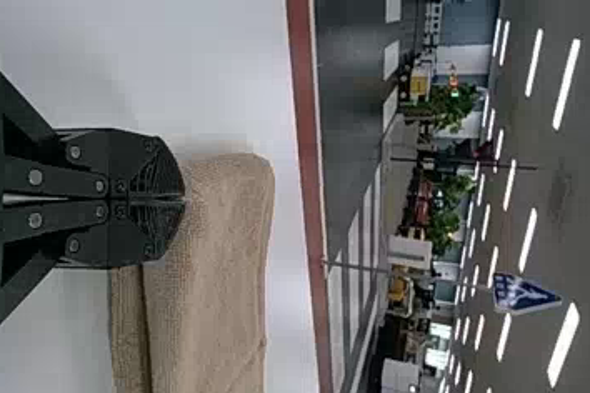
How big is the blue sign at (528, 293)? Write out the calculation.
Actual size ≈ 45.9 cm
Endpoints: (494, 293), (554, 293)
Apparent size = 554 − 494 = 60 px
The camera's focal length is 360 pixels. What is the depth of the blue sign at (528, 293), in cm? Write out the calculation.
Distance = focal length × actual size ÷ apparent size = 360 × 45.9 ÷ 60 = 275.4 cm
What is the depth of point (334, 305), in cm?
432.8
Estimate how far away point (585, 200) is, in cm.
429.9
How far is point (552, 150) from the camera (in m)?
5.730
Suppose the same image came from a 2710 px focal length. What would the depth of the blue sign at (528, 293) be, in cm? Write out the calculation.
Distance = focal length × actual size ÷ apparent size = 2710 × 45.9 ÷ 60 = 2073.2 cm
